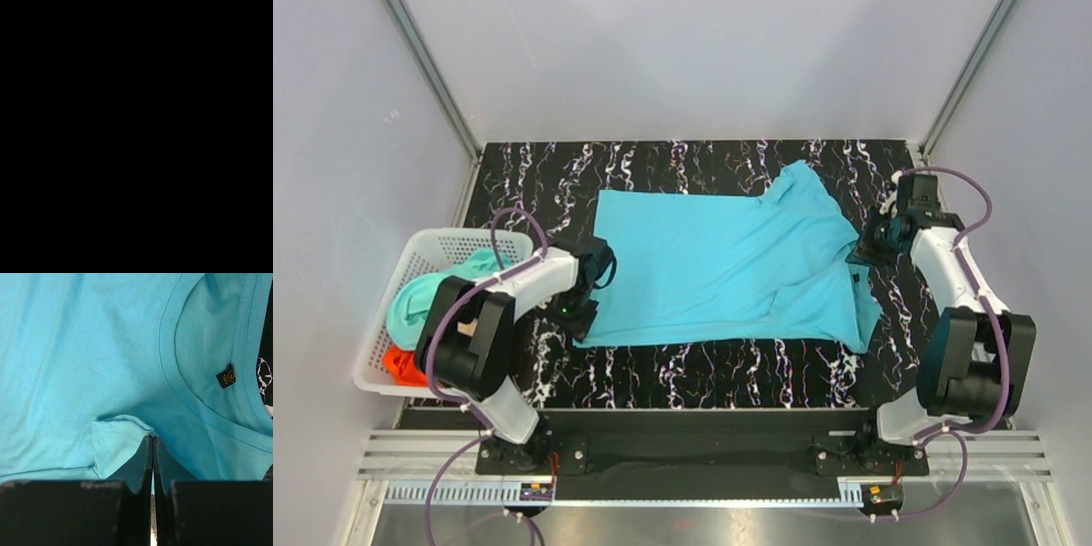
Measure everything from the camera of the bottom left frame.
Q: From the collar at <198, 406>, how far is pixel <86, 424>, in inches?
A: Straight line: 6.1 in.
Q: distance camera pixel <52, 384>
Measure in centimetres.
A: Around 31.0 cm.
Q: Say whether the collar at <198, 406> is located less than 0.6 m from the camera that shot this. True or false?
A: true
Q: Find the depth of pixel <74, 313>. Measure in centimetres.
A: That's 25.7 cm.
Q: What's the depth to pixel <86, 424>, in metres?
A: 0.308 m.
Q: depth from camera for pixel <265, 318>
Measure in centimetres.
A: It's roughly 18.2 cm from the lens.
